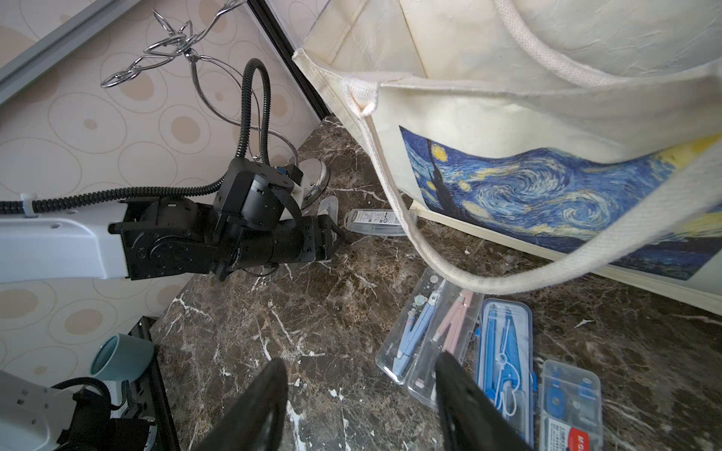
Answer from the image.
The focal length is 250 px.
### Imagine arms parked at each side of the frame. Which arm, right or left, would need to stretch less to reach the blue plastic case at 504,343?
right

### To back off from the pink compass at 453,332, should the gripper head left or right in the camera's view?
left

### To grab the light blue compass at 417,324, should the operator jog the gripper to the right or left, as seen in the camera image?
right

